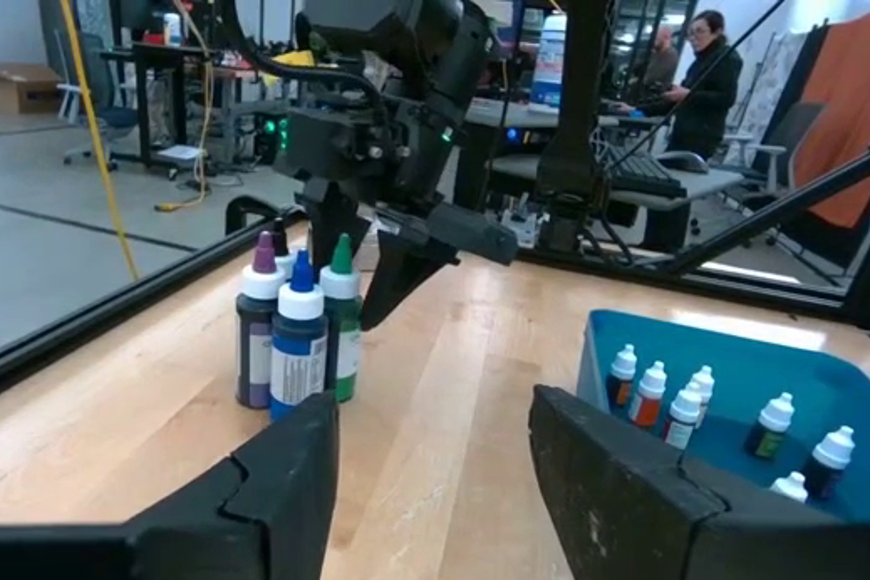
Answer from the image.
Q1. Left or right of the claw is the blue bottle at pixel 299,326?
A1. The answer is left.

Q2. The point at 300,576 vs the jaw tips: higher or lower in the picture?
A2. The point at 300,576 is lower in the picture.

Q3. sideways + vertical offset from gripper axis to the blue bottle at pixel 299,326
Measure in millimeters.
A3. Aligning the claw with the blue bottle at pixel 299,326 in the gripper's own frame takes 59 millimeters left and 65 millimeters down.

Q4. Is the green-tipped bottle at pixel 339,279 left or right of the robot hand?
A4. Left, judging by the image.

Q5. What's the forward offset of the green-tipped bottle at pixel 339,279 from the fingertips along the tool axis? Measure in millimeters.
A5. Looks like 229 millimeters.

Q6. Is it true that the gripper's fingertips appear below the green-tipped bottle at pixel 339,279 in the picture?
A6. Yes.

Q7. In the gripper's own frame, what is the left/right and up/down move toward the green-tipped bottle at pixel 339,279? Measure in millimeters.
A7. It's 36 millimeters left and 44 millimeters down in the gripper's frame.

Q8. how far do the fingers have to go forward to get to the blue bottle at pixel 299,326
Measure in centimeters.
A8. About 20.3 centimeters.

